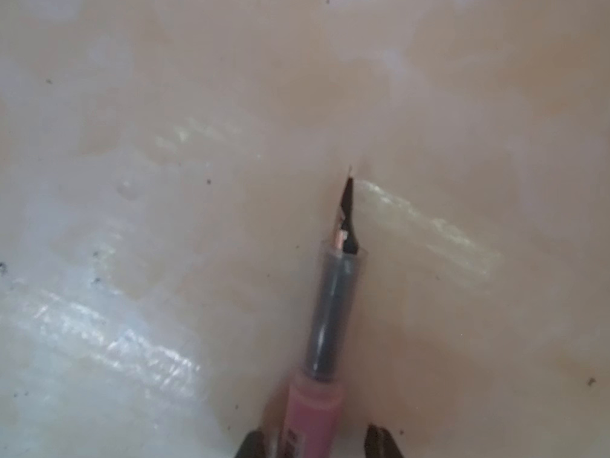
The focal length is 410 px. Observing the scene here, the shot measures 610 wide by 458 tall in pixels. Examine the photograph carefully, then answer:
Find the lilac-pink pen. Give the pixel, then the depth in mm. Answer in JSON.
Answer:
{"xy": [311, 408], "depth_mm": 86}

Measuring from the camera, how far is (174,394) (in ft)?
0.319

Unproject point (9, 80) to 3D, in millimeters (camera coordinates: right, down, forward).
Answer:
(-59, -28, 82)

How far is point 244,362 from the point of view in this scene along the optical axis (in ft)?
0.313

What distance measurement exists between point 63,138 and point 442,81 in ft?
0.257

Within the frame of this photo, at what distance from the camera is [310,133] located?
84 millimetres

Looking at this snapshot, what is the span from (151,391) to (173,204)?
4.3 cm

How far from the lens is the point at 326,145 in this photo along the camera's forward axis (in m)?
0.084

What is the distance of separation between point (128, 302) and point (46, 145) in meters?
0.035

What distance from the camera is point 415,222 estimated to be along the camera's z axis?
8.8cm

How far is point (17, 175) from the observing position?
0.086 meters

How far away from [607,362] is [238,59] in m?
0.107

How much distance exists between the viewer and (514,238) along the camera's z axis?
8.9 cm

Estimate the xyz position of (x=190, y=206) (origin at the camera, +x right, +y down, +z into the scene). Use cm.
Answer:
(-2.4, -0.5, 8.7)

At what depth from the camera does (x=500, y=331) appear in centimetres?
9.4
